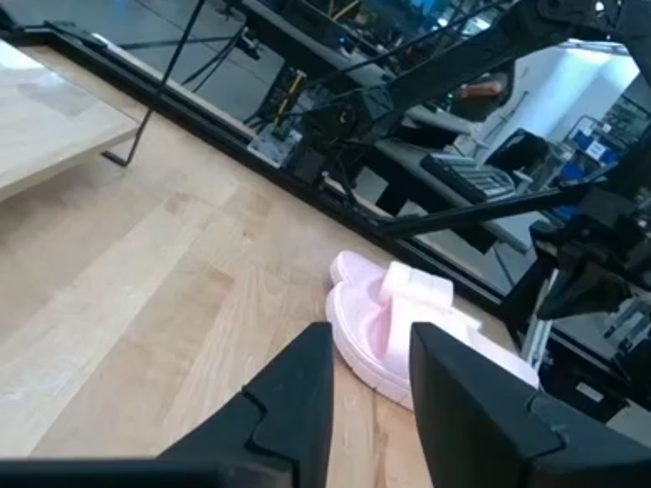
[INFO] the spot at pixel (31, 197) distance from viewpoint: 40.6 centimetres
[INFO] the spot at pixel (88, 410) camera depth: 28.0 centimetres
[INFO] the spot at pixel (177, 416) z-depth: 31.0 centimetres
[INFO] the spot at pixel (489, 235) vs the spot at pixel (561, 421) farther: the spot at pixel (489, 235)
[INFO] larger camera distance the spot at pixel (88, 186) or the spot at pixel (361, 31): the spot at pixel (361, 31)
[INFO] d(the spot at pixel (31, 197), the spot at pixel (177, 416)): 21.4 centimetres
